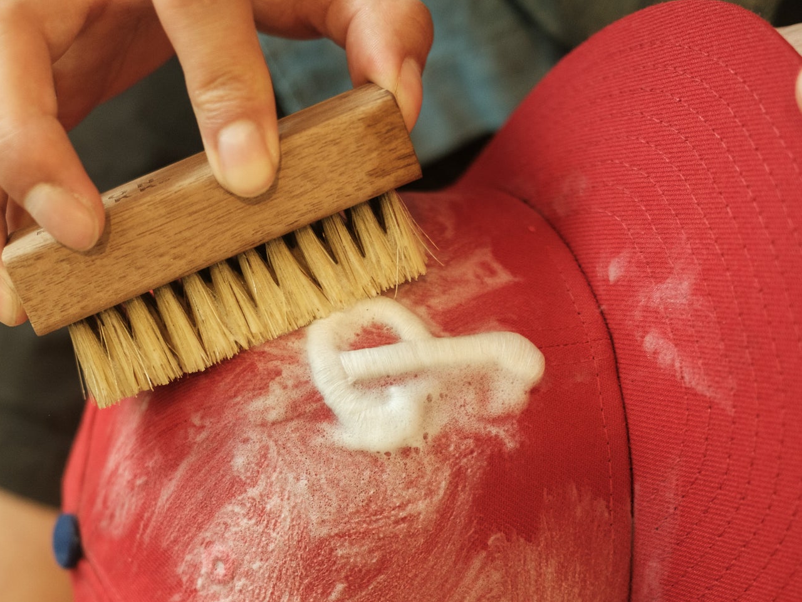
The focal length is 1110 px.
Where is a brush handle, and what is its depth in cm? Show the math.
Position in the image: (211, 214)
Endpoints: (19, 296), (405, 129)
Span in the image = √((405 - 19)² + (296 - 129)²) = 421 px
True span ≈ 11.7 cm
Depth = focal length × true span / span in the image = 1110 × 11.7 / 421 = 30.8 cm
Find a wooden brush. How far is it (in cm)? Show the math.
Position in the image: (228, 251)
Endpoints: (40, 333), (420, 168)
Span in the image = √((420 - 40)² + (333 - 168)²) = 414 px
True span ≈ 11.7 cm
Depth = focal length × true span / span in the image = 1110 × 11.7 / 414 = 31.4 cm
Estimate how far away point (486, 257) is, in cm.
32.7
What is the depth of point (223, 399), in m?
0.307
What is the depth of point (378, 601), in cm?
28.8
